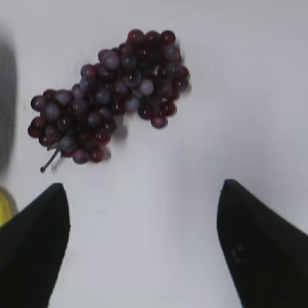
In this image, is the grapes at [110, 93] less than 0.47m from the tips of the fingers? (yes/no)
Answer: Yes.
